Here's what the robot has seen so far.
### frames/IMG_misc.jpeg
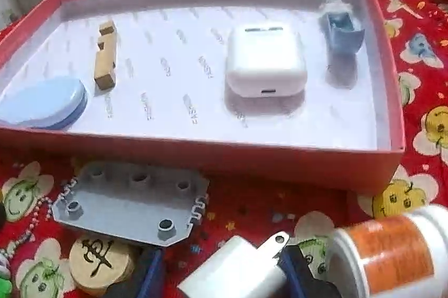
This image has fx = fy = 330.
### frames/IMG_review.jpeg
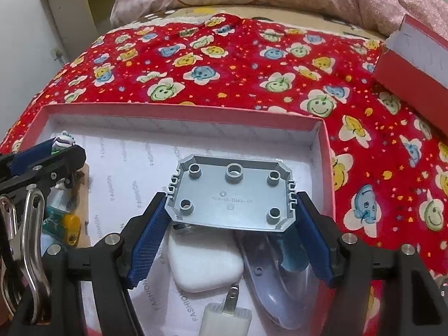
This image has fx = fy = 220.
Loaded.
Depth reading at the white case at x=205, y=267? Looks like 104 millimeters.
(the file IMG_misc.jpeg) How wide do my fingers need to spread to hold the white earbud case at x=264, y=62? Looks like 42 millimeters.
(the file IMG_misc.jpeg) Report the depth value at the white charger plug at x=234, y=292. Depth: 102 millimeters.
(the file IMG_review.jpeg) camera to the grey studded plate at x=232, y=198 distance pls I'd say 113 millimeters.
